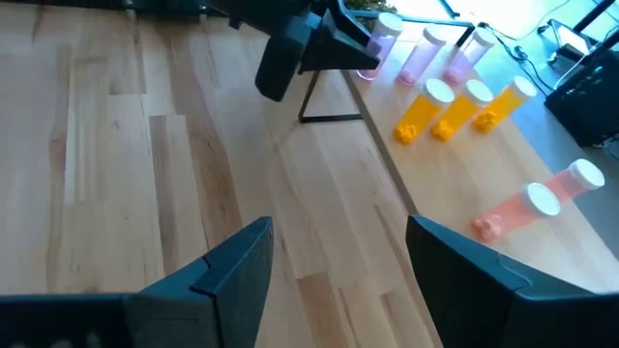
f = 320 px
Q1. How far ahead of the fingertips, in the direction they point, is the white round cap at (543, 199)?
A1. 11.2 cm

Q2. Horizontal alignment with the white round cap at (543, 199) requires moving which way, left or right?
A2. right

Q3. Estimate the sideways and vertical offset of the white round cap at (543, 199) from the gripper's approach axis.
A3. right: 15.6 cm / down: 4.1 cm

